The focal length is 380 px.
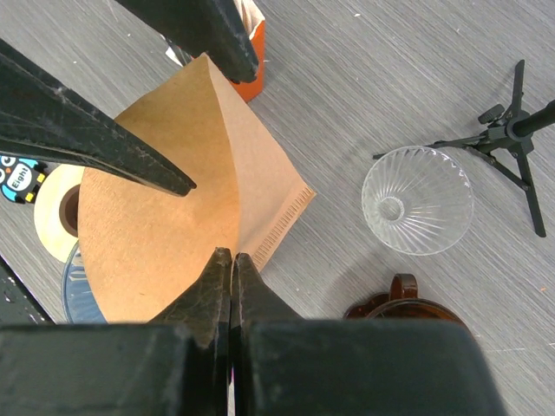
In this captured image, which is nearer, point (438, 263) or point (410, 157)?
point (410, 157)

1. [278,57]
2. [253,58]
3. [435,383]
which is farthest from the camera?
[278,57]

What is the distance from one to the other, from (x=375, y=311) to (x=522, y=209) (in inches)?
8.56

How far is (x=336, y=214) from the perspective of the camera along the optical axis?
1.364ft

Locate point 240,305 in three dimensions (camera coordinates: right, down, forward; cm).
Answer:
(-0.9, 2.3, 8.7)

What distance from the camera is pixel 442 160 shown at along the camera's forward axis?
34.9 centimetres

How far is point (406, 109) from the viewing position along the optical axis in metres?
0.429

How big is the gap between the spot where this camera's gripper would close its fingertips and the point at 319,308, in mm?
278

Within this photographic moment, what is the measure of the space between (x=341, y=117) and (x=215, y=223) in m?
0.325

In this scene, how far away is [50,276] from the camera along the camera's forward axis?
40.3 cm

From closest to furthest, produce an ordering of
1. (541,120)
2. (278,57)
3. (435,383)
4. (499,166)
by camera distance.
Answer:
(435,383) < (541,120) < (499,166) < (278,57)

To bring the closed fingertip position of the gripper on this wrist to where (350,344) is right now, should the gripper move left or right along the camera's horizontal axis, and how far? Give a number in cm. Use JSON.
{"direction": "right", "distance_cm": 2.5}

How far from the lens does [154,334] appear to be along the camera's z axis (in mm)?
33

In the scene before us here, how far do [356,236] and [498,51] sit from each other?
0.258 m

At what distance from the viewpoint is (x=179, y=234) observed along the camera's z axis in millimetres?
137

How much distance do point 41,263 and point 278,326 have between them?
46.2 centimetres

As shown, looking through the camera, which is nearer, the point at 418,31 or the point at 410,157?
the point at 410,157

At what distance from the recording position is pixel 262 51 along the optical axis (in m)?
0.343

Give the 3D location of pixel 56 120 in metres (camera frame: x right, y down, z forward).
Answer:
(-0.044, -0.018, 0.071)

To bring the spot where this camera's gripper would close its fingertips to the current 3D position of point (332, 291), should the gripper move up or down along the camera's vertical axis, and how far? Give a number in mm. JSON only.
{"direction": "down", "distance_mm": 70}

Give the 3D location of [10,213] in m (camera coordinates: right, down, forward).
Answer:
(-0.313, 0.006, 0.409)

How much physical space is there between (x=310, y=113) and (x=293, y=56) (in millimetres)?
69

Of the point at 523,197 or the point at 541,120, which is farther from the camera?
the point at 523,197

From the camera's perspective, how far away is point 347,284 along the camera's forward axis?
408 mm

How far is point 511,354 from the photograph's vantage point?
404 mm

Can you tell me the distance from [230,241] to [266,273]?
0.279 m

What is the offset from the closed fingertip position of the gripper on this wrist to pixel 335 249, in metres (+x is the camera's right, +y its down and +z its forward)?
(0.079, 0.025, 0.264)
